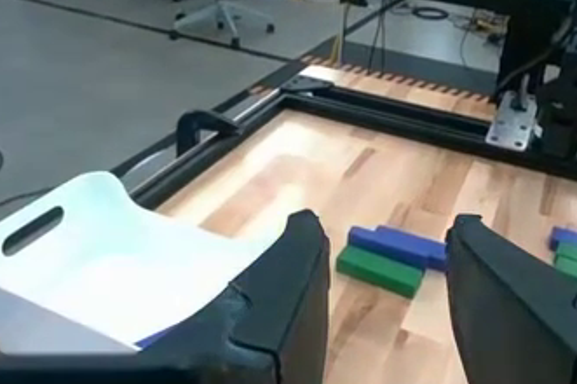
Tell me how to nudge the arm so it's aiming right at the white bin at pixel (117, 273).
Move 19.8cm to the left and 21.3cm down.
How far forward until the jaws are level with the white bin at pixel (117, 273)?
31.2cm from the fingertips.
